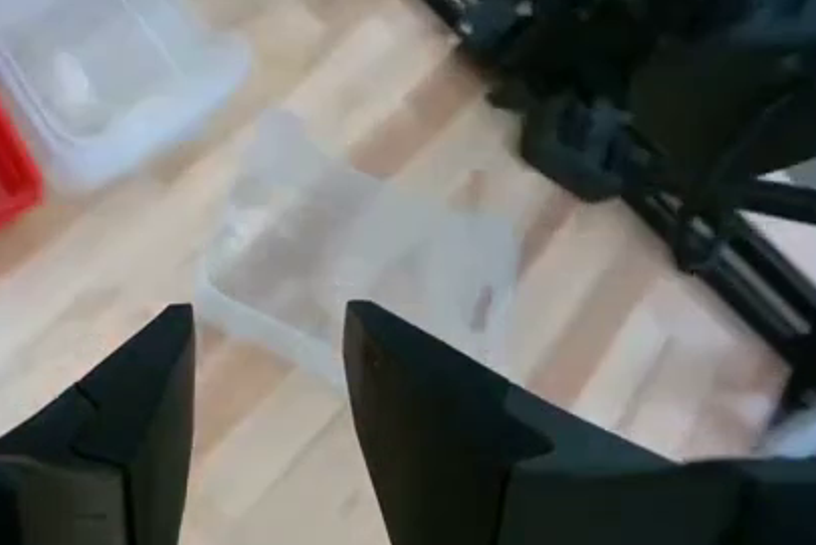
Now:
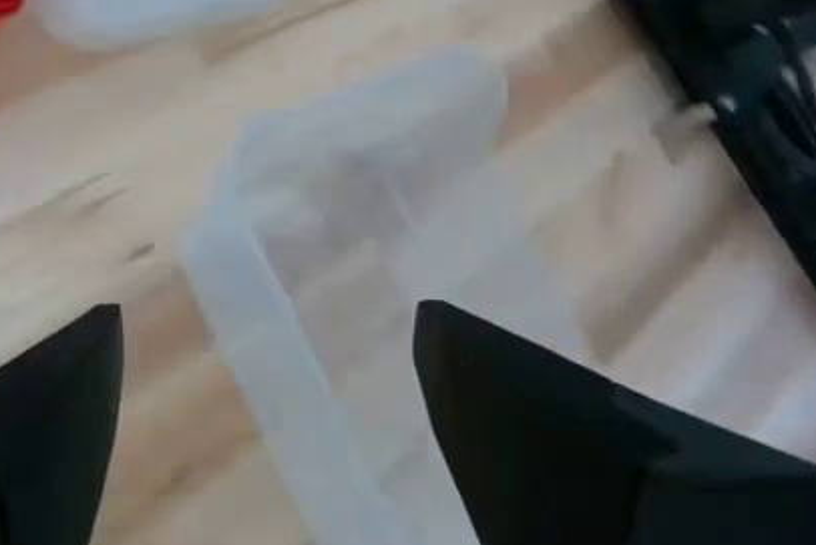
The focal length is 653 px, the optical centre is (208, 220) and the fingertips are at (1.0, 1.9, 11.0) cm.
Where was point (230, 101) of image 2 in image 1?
[184, 205]
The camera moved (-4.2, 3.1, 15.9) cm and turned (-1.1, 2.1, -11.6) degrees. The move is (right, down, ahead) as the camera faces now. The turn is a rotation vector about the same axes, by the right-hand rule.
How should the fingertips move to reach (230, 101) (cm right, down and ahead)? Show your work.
Match in image 1: (184, 205)
Lens distortion: small
Corrected for the turn = (184, 205) rotated by (1.1, -2.1, 11.6) degrees = (165, 186)
Shift in y = 186 - 101 = 85 px
Pixels from centre = 186 - 220 = -34 px
Depth = (focal length · move down - pixels from centre · move ahead) / shift = (653 · 3.1 - (-34) · 15.9) / 85 = (2024.3 - (-540.6)) / 85 = 2564.9 / 85 = 30.2 cm
Right of the camera = (x - centre x) · depth / focal length = (230 - 208) · 30.2 / 653 = 1.0 cm
Down from the camera = (y - centre y) · depth / focal length = (101 - 220) · 30.2 / 653 = -5.5 cm
Offset = (right, down, depth) - fingertips = (1.0, -5.5, 30.2) - (1.0, 1.9, 11.0) = (0.0, -7.4, 19.2) cm
Would the fingertips close on that exact spot? no
